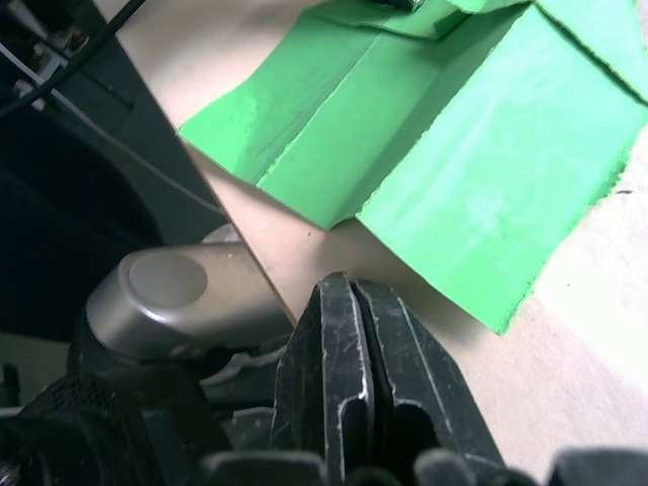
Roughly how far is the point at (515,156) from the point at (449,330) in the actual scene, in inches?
1.7 in
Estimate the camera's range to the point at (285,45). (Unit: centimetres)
14.7 cm
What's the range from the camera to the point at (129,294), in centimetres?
29.0 cm
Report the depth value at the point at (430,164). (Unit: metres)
0.089 m
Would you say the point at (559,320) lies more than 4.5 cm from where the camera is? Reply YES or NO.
YES
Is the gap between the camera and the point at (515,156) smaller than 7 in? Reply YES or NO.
YES
